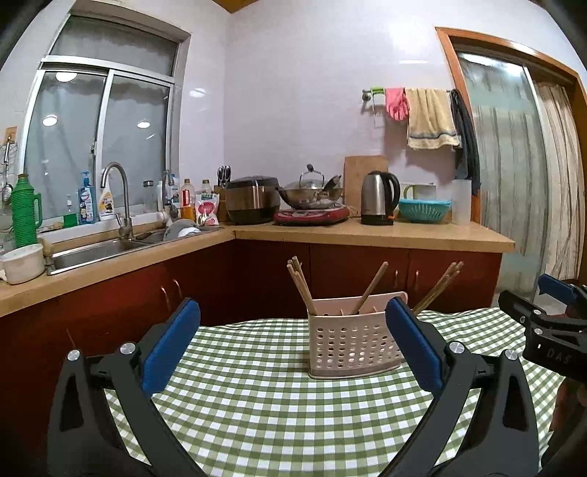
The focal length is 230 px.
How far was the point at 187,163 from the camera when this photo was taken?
1343 mm

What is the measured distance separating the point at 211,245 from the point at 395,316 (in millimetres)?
858

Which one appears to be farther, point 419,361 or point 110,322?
point 110,322

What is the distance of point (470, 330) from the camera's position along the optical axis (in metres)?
0.41

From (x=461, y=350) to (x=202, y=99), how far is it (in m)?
1.84

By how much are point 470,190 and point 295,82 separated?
4.134 feet

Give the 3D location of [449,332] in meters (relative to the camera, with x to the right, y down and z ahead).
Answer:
(0.383, 0.235, 0.423)

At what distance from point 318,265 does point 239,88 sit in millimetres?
1529

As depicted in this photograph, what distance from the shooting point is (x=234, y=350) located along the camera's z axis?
1.484ft

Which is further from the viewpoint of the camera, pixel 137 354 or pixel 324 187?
pixel 324 187

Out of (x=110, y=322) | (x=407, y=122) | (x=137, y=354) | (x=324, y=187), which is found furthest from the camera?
(x=407, y=122)

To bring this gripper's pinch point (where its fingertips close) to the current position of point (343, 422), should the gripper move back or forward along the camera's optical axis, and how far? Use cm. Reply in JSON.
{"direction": "forward", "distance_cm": 12.1}

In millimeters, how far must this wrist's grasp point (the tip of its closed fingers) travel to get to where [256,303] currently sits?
942

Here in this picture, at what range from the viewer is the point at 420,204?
867mm

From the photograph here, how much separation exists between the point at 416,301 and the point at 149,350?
2.679ft

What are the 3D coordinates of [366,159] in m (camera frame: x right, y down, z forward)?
(0.410, -0.439, 1.183)

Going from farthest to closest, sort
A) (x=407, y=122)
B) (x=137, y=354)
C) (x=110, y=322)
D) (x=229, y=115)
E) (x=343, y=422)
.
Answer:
(x=229, y=115) → (x=407, y=122) → (x=110, y=322) → (x=343, y=422) → (x=137, y=354)

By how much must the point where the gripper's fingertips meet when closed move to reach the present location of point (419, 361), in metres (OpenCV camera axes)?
(0.053, 0.017, -0.057)

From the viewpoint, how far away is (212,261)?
0.88 metres

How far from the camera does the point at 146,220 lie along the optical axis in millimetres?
1084

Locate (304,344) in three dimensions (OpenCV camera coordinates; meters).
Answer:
(0.024, 0.244, 0.473)

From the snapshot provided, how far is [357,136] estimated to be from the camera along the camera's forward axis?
47.21 inches

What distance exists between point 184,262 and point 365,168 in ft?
3.37

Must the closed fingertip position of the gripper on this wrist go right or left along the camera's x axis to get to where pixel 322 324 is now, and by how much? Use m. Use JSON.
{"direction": "right", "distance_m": 0.045}

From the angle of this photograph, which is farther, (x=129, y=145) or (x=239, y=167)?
(x=239, y=167)

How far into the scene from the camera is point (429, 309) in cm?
67.8

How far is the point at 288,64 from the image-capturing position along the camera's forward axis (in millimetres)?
1276
